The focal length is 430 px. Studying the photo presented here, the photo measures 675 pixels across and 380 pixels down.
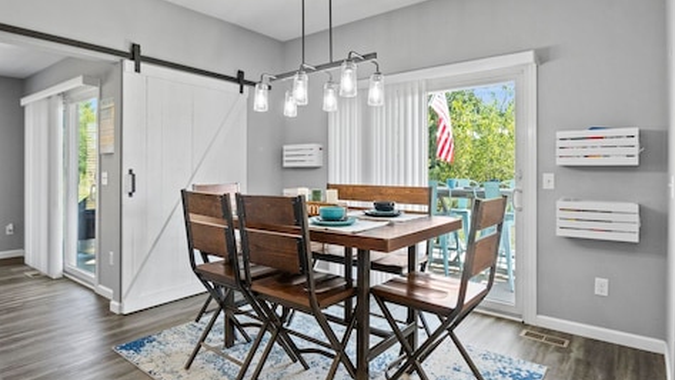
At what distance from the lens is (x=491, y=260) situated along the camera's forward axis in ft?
6.95

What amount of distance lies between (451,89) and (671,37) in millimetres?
1517

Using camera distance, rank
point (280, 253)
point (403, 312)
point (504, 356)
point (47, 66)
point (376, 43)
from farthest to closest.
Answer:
point (47, 66) → point (376, 43) → point (403, 312) → point (504, 356) → point (280, 253)

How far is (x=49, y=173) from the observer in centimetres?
457

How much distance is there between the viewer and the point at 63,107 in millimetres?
4456

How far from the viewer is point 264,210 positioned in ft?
6.55

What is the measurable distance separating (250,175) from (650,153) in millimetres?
3290

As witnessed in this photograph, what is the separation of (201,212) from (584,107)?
2616 millimetres

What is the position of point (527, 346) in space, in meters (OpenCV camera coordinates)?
(1.22, 1.02, 2.90)

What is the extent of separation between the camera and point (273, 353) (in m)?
2.63

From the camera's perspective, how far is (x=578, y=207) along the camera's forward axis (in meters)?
2.96

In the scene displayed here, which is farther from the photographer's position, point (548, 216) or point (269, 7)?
point (269, 7)

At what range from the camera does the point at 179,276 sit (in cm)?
379

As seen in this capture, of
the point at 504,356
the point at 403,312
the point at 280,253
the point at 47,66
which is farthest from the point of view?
the point at 47,66

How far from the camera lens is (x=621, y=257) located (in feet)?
9.72

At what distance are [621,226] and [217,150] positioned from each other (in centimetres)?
325

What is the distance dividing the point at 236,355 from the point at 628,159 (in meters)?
2.70

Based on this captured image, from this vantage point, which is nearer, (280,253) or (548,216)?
(280,253)

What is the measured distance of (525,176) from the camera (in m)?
3.28

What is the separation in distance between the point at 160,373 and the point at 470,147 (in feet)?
9.22

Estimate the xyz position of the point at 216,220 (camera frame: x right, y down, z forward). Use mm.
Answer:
(-661, 165, 2289)

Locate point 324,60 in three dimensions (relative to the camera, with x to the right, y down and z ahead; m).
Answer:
(-0.14, -1.32, 4.38)

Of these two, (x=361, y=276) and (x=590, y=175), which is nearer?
(x=361, y=276)
